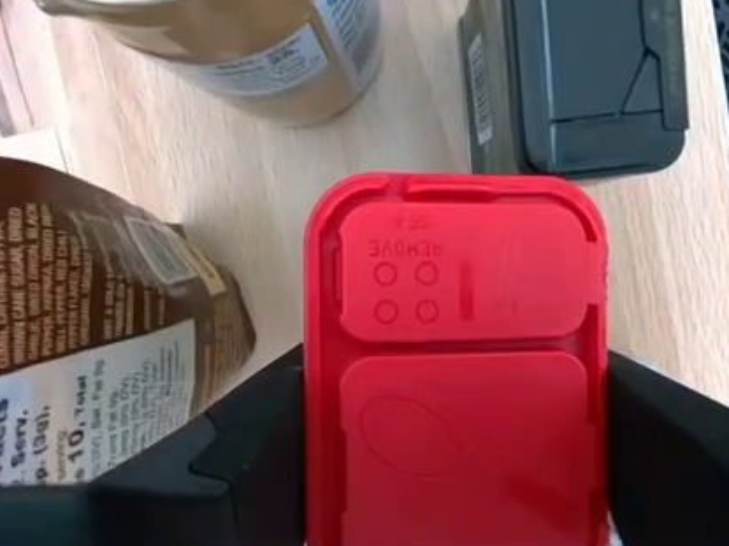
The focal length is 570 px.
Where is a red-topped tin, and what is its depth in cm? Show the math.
Location: (454, 380)
Endpoints: (304, 377), (606, 377)
Apparent span = 606 - 304 = 302 px
Real span: about 4.7 cm
Distance from the camera = focal length * real span / apparent span = 570 * 4.7 / 302 = 8.9 cm
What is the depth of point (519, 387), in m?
0.084
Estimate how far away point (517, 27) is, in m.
0.105
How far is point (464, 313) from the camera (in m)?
0.084
